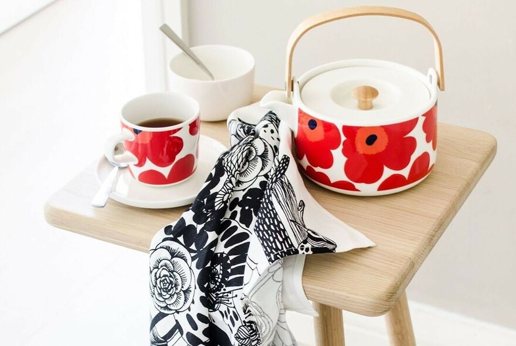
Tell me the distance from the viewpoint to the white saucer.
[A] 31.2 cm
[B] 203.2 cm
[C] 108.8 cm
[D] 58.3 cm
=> [C] 108.8 cm
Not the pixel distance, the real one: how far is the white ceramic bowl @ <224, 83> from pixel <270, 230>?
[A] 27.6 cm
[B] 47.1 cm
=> [A] 27.6 cm
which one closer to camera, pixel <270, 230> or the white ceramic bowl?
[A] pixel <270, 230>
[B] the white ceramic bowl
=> [A] pixel <270, 230>
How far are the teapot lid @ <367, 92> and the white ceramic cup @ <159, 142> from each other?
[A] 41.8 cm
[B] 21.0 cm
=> [B] 21.0 cm
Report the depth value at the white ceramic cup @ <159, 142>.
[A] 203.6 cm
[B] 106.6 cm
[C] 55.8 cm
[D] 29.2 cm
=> [B] 106.6 cm
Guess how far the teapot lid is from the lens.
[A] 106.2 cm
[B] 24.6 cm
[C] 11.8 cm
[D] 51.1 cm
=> [A] 106.2 cm
